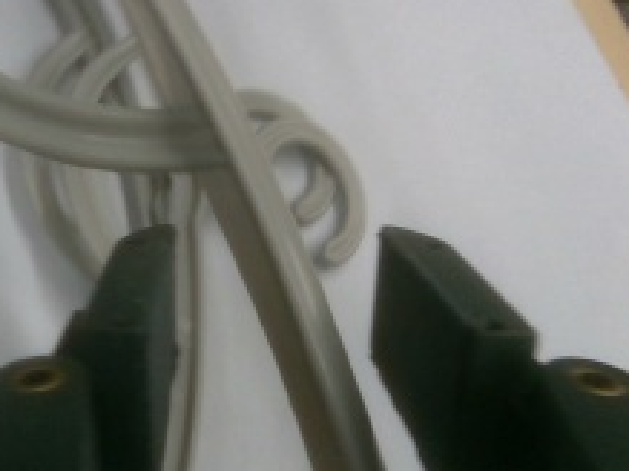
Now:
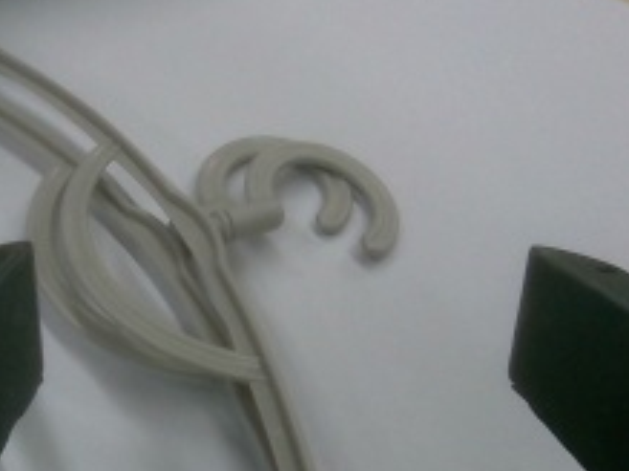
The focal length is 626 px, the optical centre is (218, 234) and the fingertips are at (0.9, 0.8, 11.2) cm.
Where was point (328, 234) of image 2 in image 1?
[299, 222]
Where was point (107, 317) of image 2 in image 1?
[69, 212]
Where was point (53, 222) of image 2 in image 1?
[56, 88]
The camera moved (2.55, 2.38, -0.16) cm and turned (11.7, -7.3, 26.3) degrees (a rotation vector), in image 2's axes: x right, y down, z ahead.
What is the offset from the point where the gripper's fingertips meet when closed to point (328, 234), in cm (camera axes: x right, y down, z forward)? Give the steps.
Match in image 1: (299, 222)
Lens distortion: small
Corrected for the turn = (299, 222) rotated by (-11.7, 7.3, -26.3) degrees = (396, 293)
Shift in x = 396 − 328 = 68 px
Pixels from centre = 396 − 218 = 178 px
Depth = (focal length × move right − pixels from centre × move ahead) ÷ shift = (626 × 2.55 − 178 × (-0.16)) ÷ 68 = (1596.3 − (-28.48)) ÷ 68 = 1624.78 ÷ 68 = 23.9 cm
Right of the camera = (x − centre x) × depth ÷ focal length = (328 − 218) × 23.9 ÷ 626 = 4.2 cm
Down from the camera = (y − centre y) × depth ÷ focal length = (234 − 234) × 23.9 ÷ 626 = 0.0 cm
Offset = (right, down, depth) − fingertips = (4.2, 0.0, 23.9) − (0.9, 0.8, 11.2) = (3.3, -0.8, 12.7) cm
Would closing now pinch that exact spot? no
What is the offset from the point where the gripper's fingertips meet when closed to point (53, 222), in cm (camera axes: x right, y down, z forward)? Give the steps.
Match in image 1: (56, 88)
Lens distortion: small
Corrected for the turn = (56, 88) rotated by (-11.7, 7.3, -26.3) degrees = (121, 281)
Shift in x = 121 − 53 = 68 px
Pixels from centre = 121 − 218 = -97 px
Depth = (focal length × move right − pixels from centre × move ahead) ÷ shift = (626 × 2.55 − (-97) × (-0.16)) ÷ 68 = (1596.3 − 15.52) ÷ 68 = 1580.78 ÷ 68 = 23.2 cm
Right of the camera = (x − centre x) × depth ÷ focal length = (53 − 218) × 23.2 ÷ 626 = -6.1 cm
Down from the camera = (y − centre y) × depth ÷ focal length = (222 − 234) × 23.2 ÷ 626 = -0.4 cm
Offset = (right, down, depth) − fingertips = (-6.1, -0.4, 23.2) − (0.9, 0.8, 11.2) = (-7.0, -1.2, 12.0) cm
Would closing now pinch that exact spot? no
